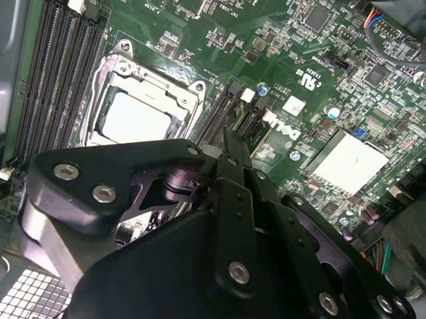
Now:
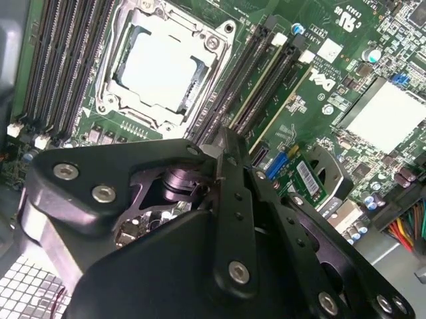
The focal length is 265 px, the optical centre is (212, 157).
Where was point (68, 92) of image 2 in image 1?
[55, 139]
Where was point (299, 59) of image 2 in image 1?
[263, 118]
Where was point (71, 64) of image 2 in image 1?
[57, 116]
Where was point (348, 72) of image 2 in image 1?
[312, 124]
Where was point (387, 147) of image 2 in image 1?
[352, 188]
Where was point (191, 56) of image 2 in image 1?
[165, 112]
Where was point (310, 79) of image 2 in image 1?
[277, 130]
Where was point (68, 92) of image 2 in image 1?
[54, 138]
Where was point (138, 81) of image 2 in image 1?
[118, 131]
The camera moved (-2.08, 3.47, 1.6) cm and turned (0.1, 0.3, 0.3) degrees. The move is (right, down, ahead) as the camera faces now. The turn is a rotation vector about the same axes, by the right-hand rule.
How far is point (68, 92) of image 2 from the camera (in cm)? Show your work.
Same point in image 1: (55, 139)
Lens distortion: small
Corrected for the turn = (55, 139) rotated by (-0.1, -0.3, -0.3) degrees = (53, 140)
Disparity in y = 140 - 92 = 48 px
Pixels from centre = 140 - 157 = -17 px
Depth = (focal length · move down - pixels from centre · move ahead) / disparity = (265 · 3.47 - (-17) · 1.6) / 48 = (919.55 - (-27.2)) / 48 = 946.75 / 48 = 19.7 cm
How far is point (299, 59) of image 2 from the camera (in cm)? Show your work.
Same point in image 1: (263, 118)
Lens distortion: small
Corrected for the turn = (263, 118) rotated by (-0.1, -0.3, -0.3) degrees = (261, 118)
Disparity in y = 118 - 59 = 59 px
Pixels from centre = 118 - 157 = -39 px
Depth = (focal length · move down - pixels from centre · move ahead) / disparity = (265 · 3.47 - (-39) · 1.6) / 59 = (919.55 - (-62.4)) / 59 = 981.95 / 59 = 16.6 cm
